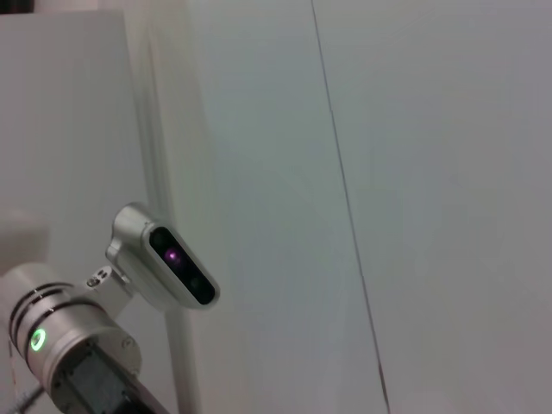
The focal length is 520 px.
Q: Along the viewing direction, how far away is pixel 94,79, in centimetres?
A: 112.4 centimetres
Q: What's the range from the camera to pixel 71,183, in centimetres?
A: 111.9 centimetres
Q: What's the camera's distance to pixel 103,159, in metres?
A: 1.134 metres
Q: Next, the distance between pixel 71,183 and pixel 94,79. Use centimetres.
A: 22.7 centimetres
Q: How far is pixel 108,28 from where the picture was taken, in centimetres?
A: 113.0 centimetres
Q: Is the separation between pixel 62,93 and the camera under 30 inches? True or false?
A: False
